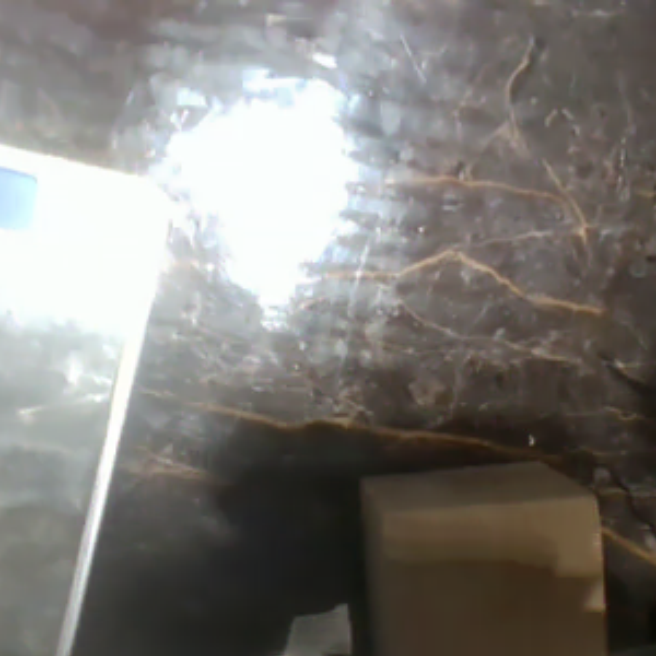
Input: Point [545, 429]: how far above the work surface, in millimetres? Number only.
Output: 0
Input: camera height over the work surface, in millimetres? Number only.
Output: 257
